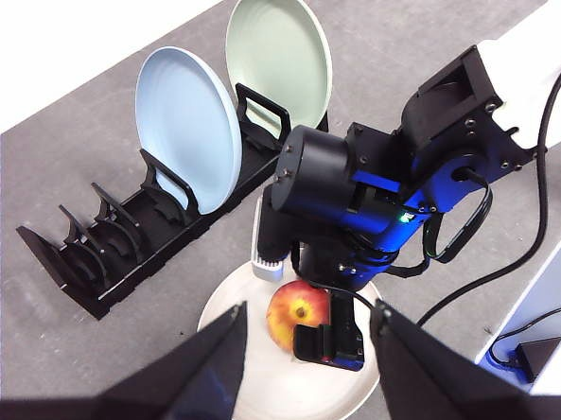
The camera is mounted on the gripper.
Left or right: which way must the jaws travel to line up with the apple?
=> Left
How far should I advance the hand so its fingertips are level with the apple? [m] A rough figure will do.
=> 0.25 m
